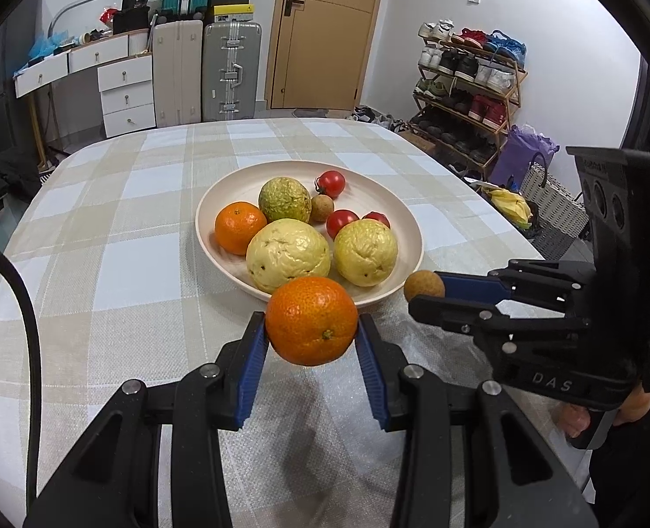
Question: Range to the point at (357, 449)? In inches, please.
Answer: That's 5.8 inches.

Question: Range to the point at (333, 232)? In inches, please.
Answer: That's 10.6 inches.

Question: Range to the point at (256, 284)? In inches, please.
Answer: That's 7.6 inches.

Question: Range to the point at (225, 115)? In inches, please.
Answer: That's 66.9 inches.

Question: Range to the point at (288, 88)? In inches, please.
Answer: That's 90.1 inches.

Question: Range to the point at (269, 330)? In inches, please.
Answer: That's 4.5 inches.

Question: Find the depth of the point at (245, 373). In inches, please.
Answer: Maybe 3.1 inches.

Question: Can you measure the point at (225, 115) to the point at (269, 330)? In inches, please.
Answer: Looks like 82.0 inches.

